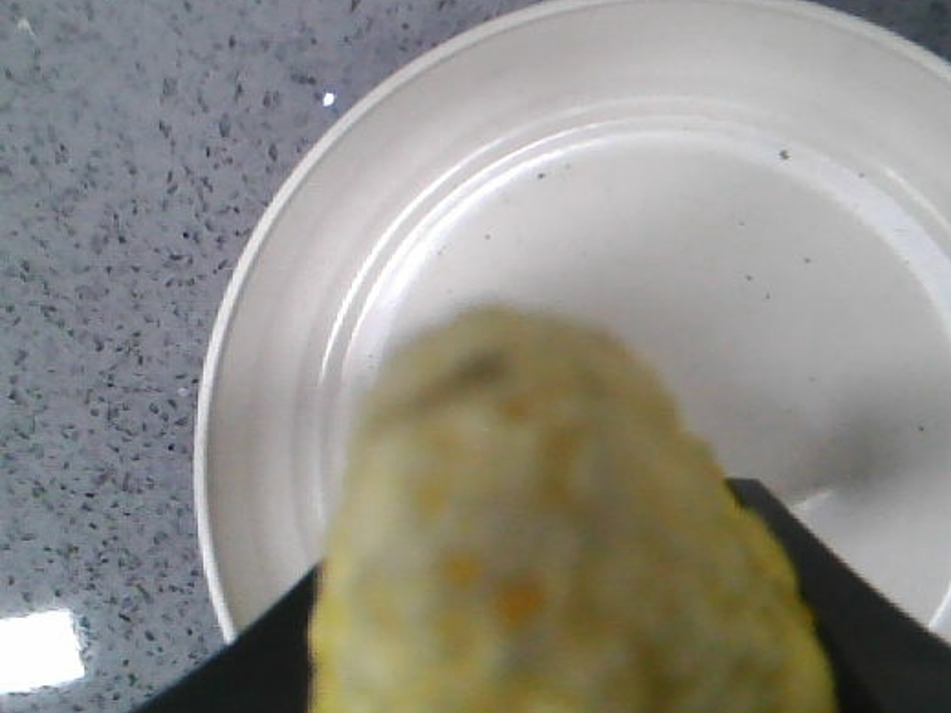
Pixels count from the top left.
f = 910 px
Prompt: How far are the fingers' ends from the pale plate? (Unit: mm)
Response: 113 millimetres

